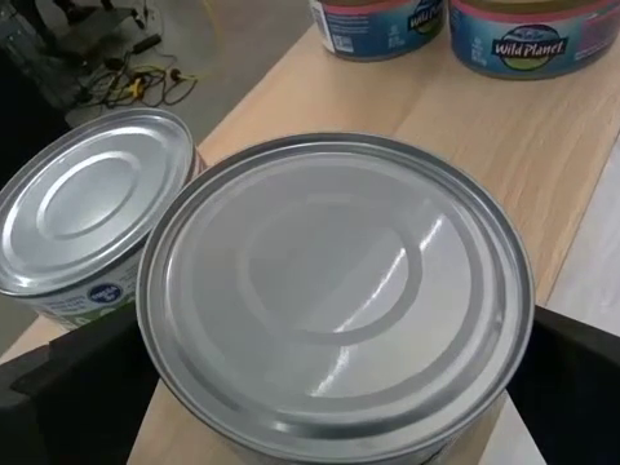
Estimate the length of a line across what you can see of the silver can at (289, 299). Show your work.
Actual size ≈ 7.9 cm
Edge pixels: (137, 299), (532, 299)
Apparent size = 532 - 137 = 395 px
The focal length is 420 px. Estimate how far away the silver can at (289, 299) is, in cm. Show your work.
Distance = focal length * actual size / apparent size = 420 * 7.9 / 395 = 8.4 cm
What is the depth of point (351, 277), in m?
0.090
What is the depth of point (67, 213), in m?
0.146
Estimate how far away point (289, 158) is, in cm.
10.7
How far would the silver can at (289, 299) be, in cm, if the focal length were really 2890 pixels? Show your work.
Distance = focal length * actual size / apparent size = 2890 * 7.9 / 395 = 57.8 cm
